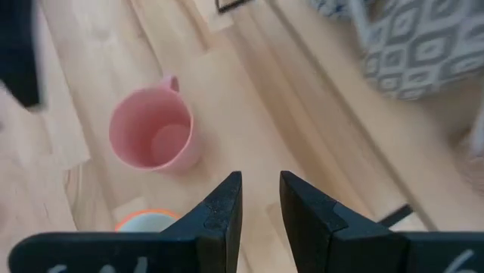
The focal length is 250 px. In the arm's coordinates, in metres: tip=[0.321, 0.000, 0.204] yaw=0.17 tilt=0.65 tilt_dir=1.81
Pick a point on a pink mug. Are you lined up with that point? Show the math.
Pink mug: pixel (153, 136)
Spot straight below the gripper: (257, 200)
Gap right in the image ≈ -0.141 m
Gap up in the image ≈ 0.084 m
Image right, in the arm's axes = (cos(yaw), sin(yaw)) = (cos(0.17), sin(0.17)) = (0.986, 0.169)
Image up, in the arm's axes = (-sin(yaw), cos(yaw)) = (-0.169, 0.986)
Move = gap right × image right + gap up × image up = -0.141 × (0.986, 0.169) + 0.084 × (-0.169, 0.986) = (-0.153, 0.059) m
New position = tip + move = (0.321, 0.000) + (-0.153, 0.059) = (0.168, 0.059) m
Length of the move = √((-0.153)² + 0.059²) = 0.164 m
Lined up (within 0.02 m)? 0.164 ≥ 0.02, so no
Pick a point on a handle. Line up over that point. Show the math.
Handle: pixel (364, 33)
Spot straight below the gripper: (257, 200)
Gap right in the image ≈ 0.076 m
Gap up in the image ≈ 0.108 m
Image right, in the arm's axes = (cos(yaw), sin(yaw)) = (cos(0.17), sin(0.17)) = (0.986, 0.169)
Image up, in the arm's axes = (-sin(yaw), cos(yaw)) = (-0.169, 0.986)
Move = gap right × image right + gap up × image up = 0.076 × (0.986, 0.169) + 0.108 × (-0.169, 0.986) = (0.057, 0.119) m
New position = tip + move = (0.321, 0.000) + (0.057, 0.119) = (0.378, 0.119) m
Length of the move = √(0.057² + 0.119²) = 0.132 m
Lined up already (within 0.02 m)? 0.132 ≥ 0.02, so no
